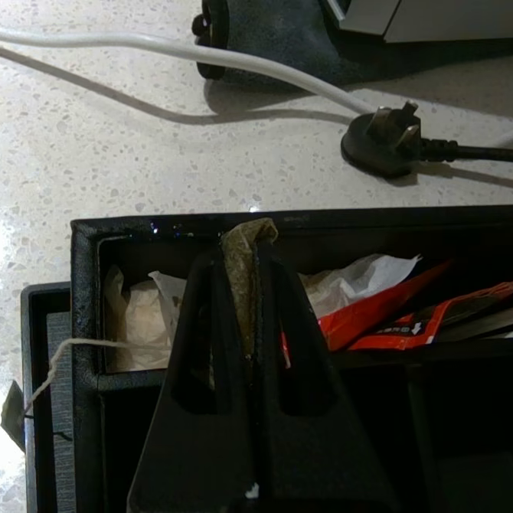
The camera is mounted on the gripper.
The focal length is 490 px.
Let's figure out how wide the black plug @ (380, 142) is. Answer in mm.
approximately 40 millimetres
